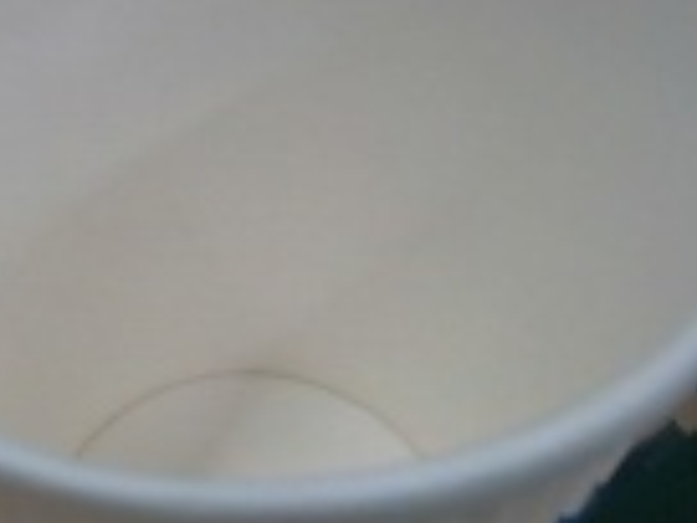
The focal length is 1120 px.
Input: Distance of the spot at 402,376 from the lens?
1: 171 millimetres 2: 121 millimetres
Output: 2
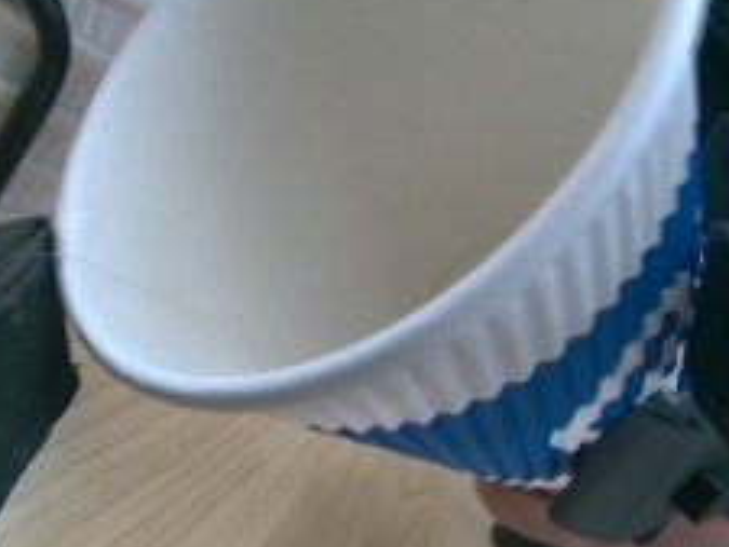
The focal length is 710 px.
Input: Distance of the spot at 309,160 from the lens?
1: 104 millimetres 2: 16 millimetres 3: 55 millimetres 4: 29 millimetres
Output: 1
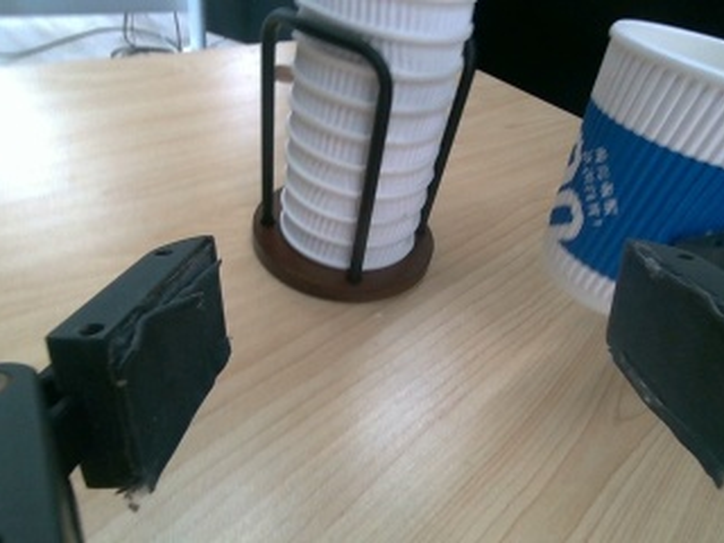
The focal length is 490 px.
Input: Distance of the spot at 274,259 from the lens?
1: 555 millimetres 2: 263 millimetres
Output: 2
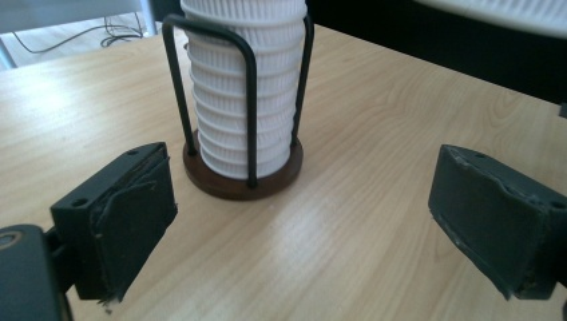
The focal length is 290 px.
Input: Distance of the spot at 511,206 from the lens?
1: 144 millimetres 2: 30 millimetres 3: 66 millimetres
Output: 3
